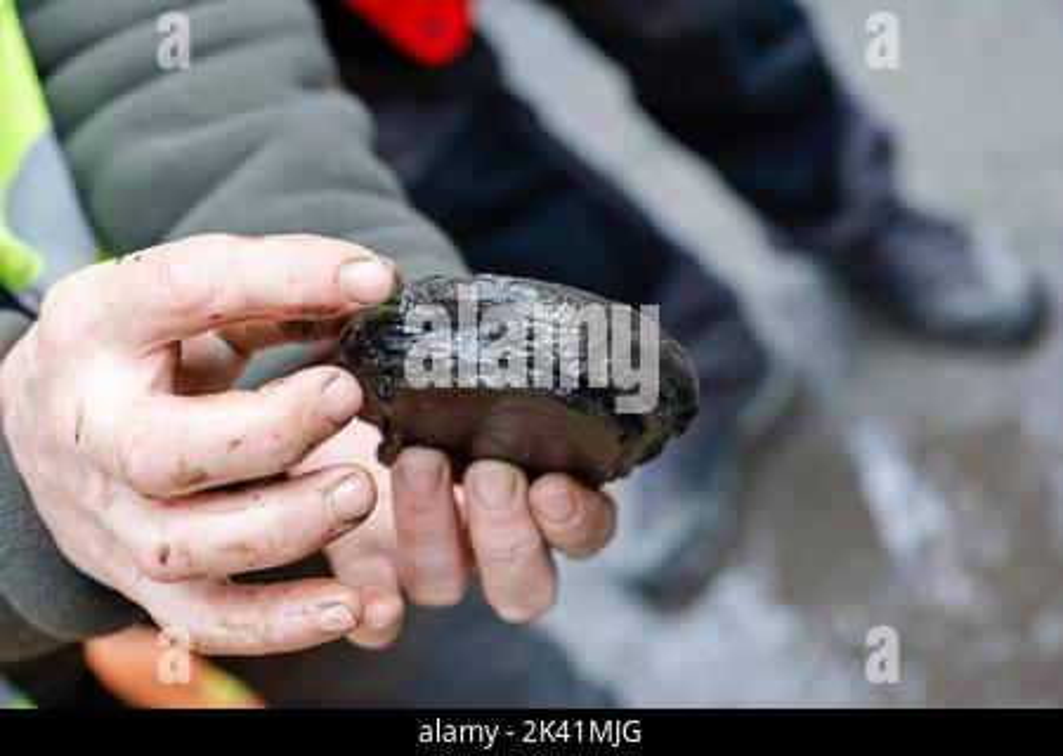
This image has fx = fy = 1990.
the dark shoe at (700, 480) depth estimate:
164.8 centimetres.
